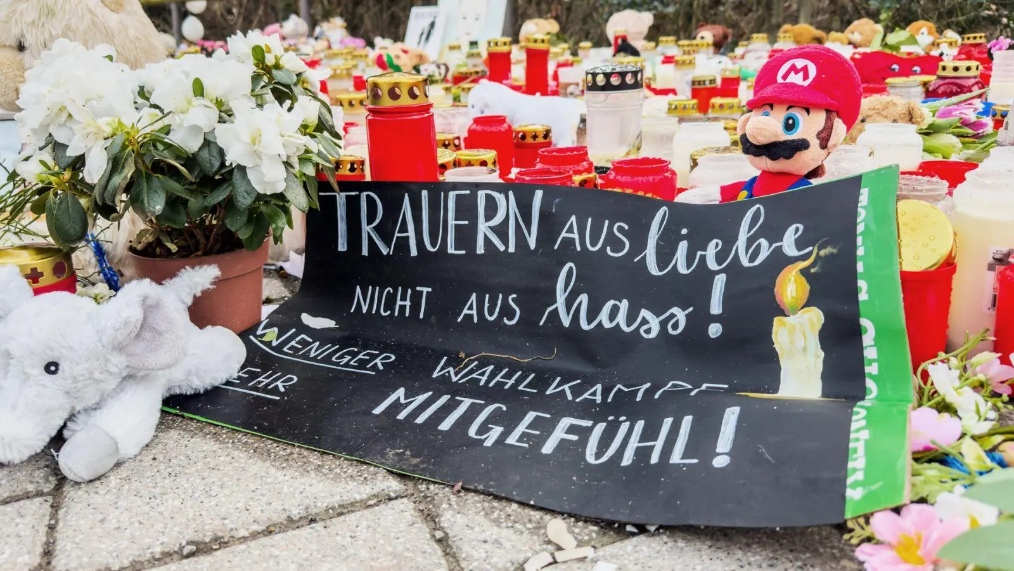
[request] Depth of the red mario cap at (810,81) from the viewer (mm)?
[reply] 847
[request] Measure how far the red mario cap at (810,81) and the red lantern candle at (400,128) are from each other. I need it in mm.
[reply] 398
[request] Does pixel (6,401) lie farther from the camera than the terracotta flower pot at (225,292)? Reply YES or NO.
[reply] NO
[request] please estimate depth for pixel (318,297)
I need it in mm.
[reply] 1067
